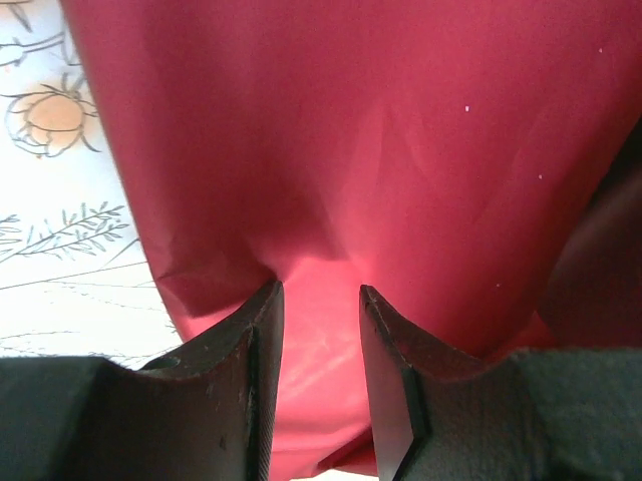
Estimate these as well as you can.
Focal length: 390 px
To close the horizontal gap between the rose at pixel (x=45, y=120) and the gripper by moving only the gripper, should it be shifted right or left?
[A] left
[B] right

[A]

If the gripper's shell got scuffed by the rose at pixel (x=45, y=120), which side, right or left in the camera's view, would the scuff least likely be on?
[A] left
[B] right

[B]

